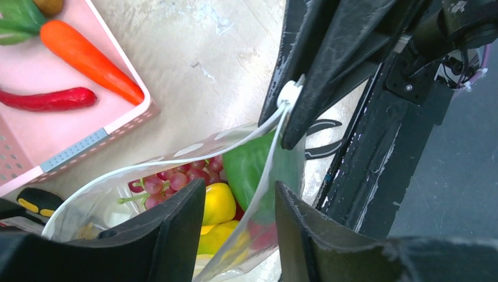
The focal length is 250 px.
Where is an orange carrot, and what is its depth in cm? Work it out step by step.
Location: (64, 41)
Edge pixels: (84, 74), (100, 52)
Size in the image = √((100 − 84)² + (74 − 52)²) = 27 px
True size ≈ 3.9 cm
Distance = focal length × true size ÷ size in the image = 250 × 3.9 ÷ 27 = 36.1 cm
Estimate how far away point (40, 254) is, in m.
0.04
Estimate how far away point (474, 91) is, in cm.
41.5
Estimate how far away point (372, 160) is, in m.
0.39
